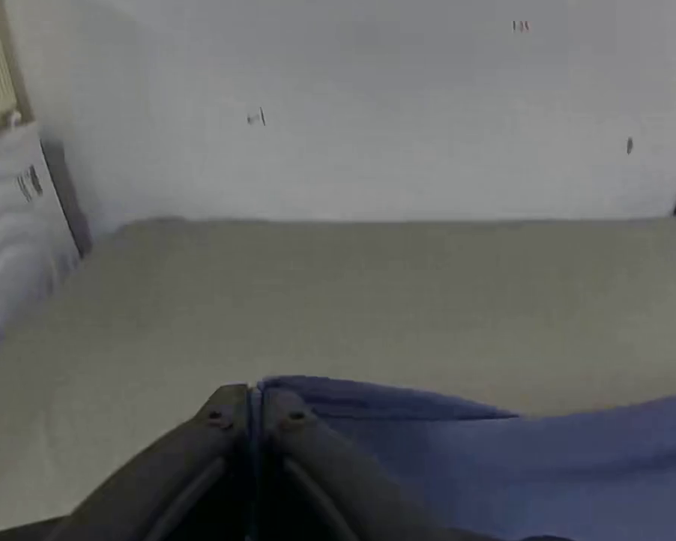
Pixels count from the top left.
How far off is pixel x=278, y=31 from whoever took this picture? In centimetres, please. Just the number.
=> 84.7
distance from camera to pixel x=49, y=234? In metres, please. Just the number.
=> 0.970
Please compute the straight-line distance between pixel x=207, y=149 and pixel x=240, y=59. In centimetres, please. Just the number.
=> 25.4
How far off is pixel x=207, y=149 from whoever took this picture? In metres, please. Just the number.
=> 1.026
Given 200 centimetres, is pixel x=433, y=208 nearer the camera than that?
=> Yes.
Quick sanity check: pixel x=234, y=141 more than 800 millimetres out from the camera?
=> Yes.
